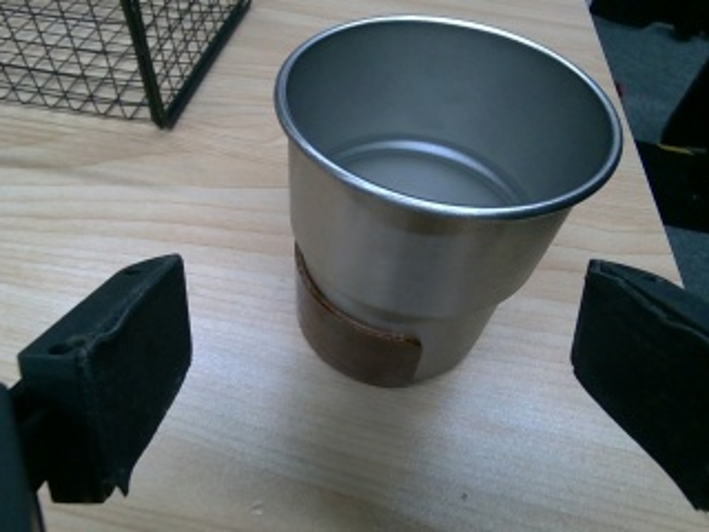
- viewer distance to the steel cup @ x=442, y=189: 6.1 inches
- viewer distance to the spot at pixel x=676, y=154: 49.7 inches
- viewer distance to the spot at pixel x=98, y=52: 10.0 inches
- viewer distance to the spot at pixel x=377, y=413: 5.9 inches
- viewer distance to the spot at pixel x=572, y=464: 5.8 inches
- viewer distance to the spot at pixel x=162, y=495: 5.1 inches
